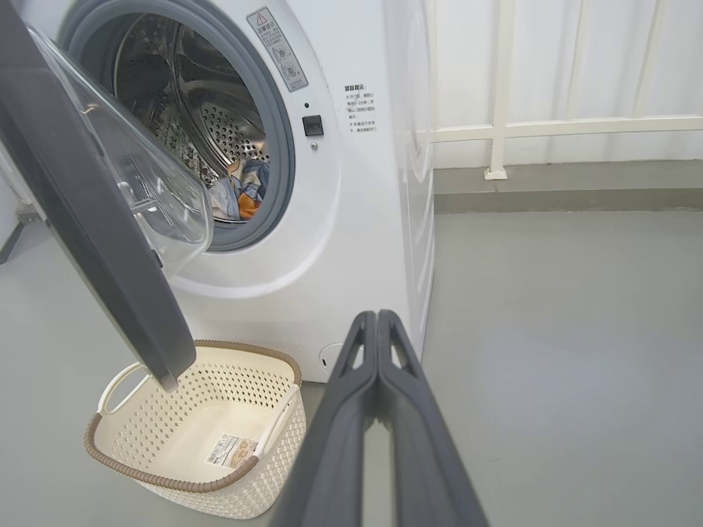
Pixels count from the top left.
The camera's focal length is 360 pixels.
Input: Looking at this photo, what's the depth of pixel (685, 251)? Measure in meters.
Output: 0.821 m.
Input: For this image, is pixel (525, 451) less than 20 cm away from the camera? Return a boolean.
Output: False
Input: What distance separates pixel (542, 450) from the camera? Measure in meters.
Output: It's 0.491 m away.
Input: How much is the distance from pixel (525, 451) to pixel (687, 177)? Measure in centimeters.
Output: I'd say 105.1 cm.
